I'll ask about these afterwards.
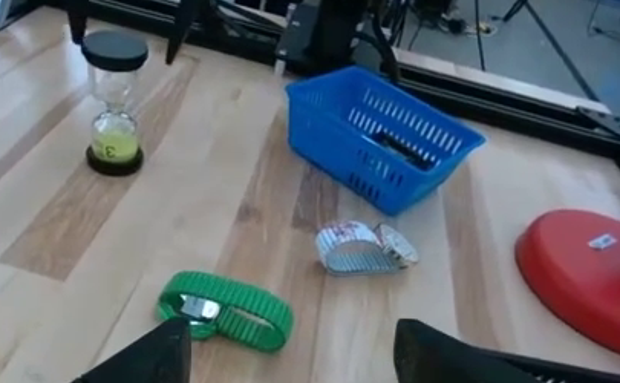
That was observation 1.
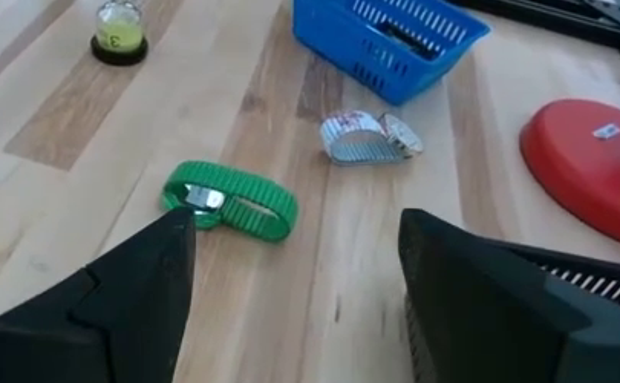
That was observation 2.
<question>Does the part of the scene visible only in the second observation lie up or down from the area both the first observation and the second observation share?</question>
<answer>down</answer>
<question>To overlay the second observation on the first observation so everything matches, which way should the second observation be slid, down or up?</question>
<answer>down</answer>
